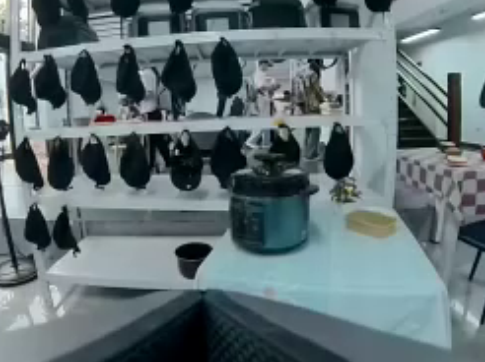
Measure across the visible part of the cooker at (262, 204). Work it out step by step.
Actual span ≈ 22.9 cm
Endpoints: (229, 204), (308, 204)
Apparent span = 308 - 229 = 79 px
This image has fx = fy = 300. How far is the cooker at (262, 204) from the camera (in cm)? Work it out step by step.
Depth = focal length · actual span / apparent span = 300 · 22.9 / 79 = 87.0 cm
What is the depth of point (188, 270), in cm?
154.5
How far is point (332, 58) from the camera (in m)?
1.885
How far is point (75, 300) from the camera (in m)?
1.588
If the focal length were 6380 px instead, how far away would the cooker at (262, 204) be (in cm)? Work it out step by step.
Depth = focal length · actual span / apparent span = 6380 · 22.9 / 79 = 1849.4 cm
